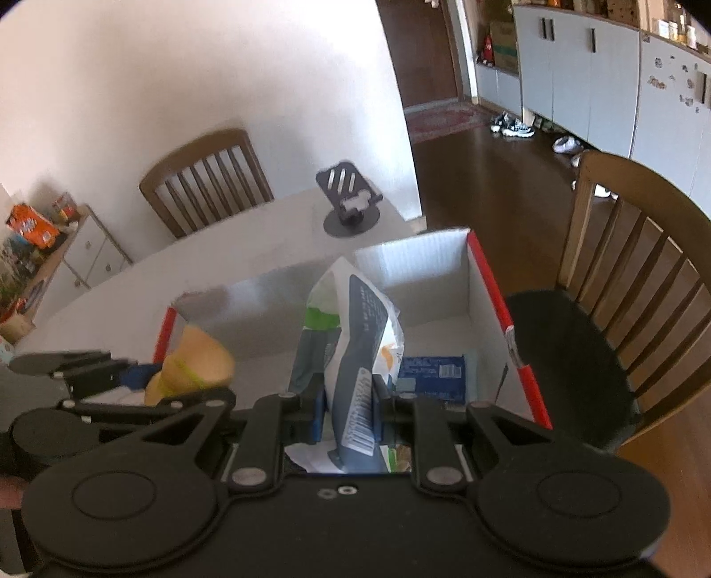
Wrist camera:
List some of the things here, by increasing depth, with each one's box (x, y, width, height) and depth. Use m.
blue packet: [395, 356, 71, 48], 0.268 m
wooden chair: [139, 129, 135, 109], 1.085 m
sneaker: [553, 136, 29, 18], 1.590 m
sneaker: [502, 119, 33, 19], 1.874 m
sneaker: [490, 112, 19, 21], 1.971 m
brown door: [376, 0, 82, 107], 1.992 m
white cabinet: [475, 64, 47, 52], 2.002 m
red rug: [405, 102, 89, 42], 2.279 m

